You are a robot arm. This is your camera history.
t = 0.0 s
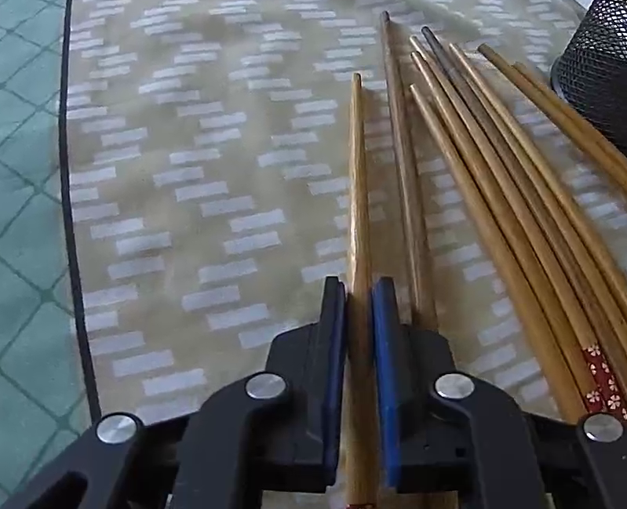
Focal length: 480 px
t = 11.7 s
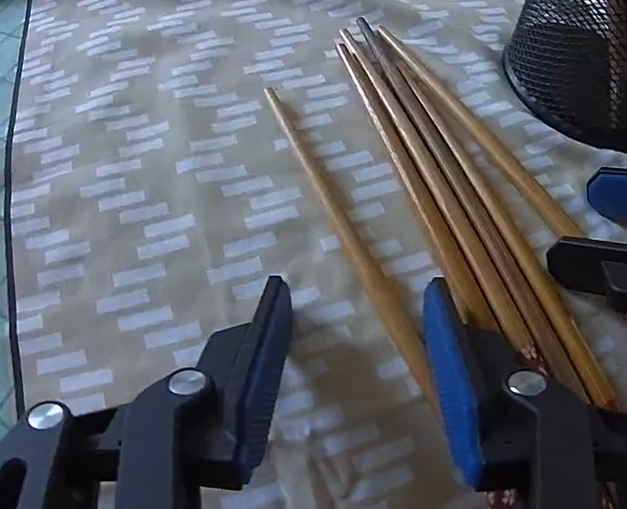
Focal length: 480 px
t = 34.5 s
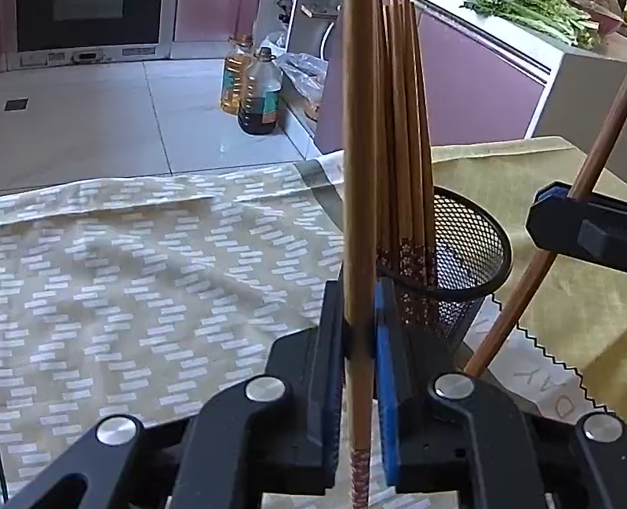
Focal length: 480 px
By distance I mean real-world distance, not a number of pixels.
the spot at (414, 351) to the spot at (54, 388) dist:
222 millimeters
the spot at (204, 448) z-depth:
71 millimeters
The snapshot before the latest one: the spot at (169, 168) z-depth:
154 millimeters
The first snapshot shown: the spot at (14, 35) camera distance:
167 millimeters
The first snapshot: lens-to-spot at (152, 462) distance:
73 millimeters
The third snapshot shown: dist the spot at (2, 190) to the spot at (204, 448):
1676 millimeters
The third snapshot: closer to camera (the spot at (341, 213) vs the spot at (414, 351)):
the spot at (414, 351)
